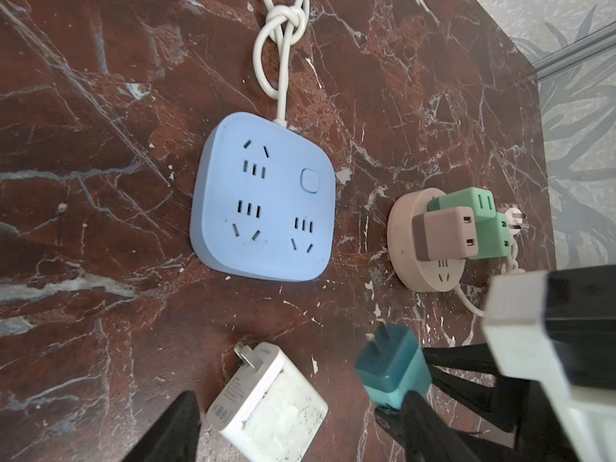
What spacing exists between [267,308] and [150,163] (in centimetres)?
12.0

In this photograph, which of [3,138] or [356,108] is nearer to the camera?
[3,138]

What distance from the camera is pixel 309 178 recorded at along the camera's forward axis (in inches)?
8.67

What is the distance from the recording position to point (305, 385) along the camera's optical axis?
19.5 centimetres

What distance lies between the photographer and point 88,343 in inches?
6.20

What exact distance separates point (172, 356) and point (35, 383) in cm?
6.3

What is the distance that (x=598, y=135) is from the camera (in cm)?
62.1

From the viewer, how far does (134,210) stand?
7.05 inches

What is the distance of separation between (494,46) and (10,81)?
671 mm

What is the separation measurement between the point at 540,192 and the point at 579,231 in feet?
0.413

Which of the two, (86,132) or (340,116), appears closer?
(86,132)

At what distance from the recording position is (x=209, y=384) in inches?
7.48

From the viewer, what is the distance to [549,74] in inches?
27.29

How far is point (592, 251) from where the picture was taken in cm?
60.1

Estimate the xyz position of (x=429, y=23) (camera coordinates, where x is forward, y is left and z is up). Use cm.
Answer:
(42.1, -16.5, 26.3)

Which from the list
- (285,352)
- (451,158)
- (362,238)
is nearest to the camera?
(285,352)

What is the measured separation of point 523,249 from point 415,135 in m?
0.306

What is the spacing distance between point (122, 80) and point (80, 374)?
15.8 cm

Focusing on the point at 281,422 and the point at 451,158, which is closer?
the point at 281,422

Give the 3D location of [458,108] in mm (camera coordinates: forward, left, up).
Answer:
(441, -215, 163)

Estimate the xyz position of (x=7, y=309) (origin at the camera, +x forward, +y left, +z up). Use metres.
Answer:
(0.141, 0.143, -0.035)

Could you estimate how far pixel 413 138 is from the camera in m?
0.363

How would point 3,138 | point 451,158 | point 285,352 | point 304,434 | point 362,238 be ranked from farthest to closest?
point 451,158 → point 362,238 → point 285,352 → point 304,434 → point 3,138
